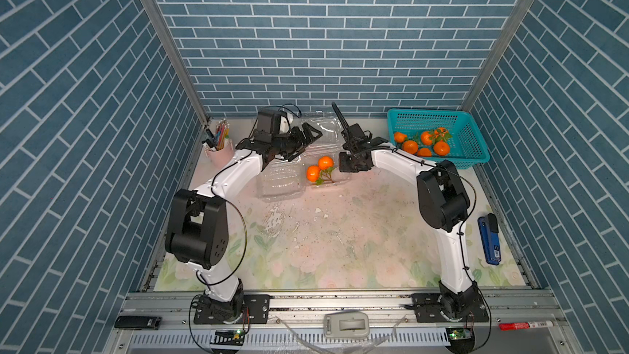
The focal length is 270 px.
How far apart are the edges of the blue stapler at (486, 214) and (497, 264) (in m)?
0.149
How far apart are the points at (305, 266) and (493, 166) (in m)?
0.800
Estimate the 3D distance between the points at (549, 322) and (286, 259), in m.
0.746
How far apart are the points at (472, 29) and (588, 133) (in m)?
0.489
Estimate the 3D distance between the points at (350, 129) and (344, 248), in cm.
38.4
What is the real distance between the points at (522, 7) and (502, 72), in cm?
22.1
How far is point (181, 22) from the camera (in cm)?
92.3
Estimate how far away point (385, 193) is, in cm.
99.5
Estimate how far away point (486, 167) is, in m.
1.093
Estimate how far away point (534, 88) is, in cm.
84.2
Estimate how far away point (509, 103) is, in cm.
95.4
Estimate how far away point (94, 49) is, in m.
0.661
